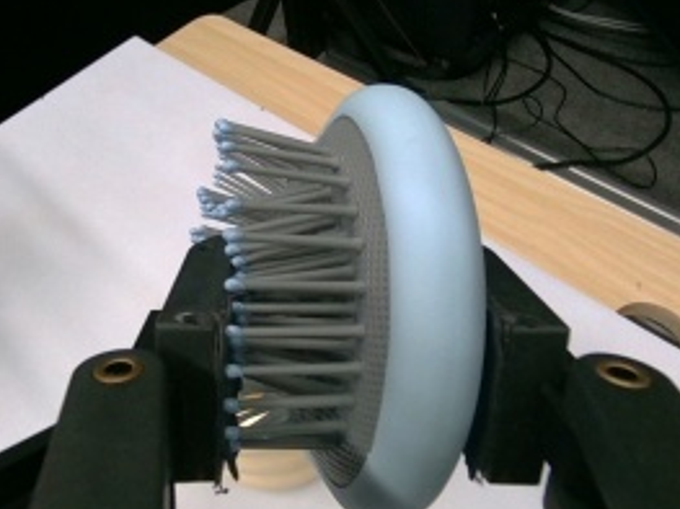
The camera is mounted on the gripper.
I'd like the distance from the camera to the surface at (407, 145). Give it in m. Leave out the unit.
0.084
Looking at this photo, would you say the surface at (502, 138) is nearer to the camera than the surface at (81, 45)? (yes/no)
No
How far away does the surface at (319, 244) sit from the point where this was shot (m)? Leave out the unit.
0.087
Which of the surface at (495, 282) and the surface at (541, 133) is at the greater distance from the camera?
surface at (541, 133)
